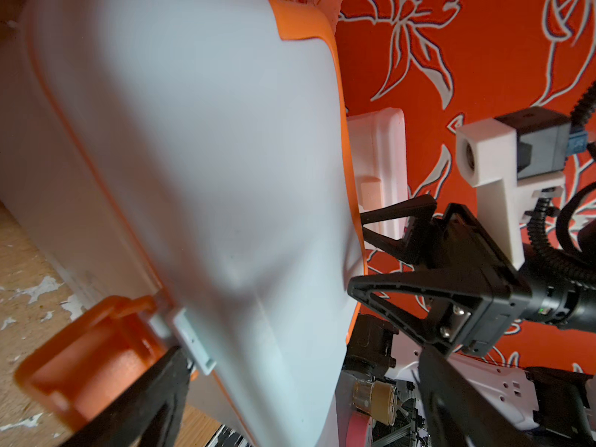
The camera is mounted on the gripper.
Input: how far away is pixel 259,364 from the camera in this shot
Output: 0.107 meters.
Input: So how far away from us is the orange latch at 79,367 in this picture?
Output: 0.084 meters.
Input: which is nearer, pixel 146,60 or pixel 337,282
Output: Pixel 146,60.
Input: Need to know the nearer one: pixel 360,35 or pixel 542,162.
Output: Pixel 542,162.
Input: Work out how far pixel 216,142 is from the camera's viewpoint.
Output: 0.079 meters.
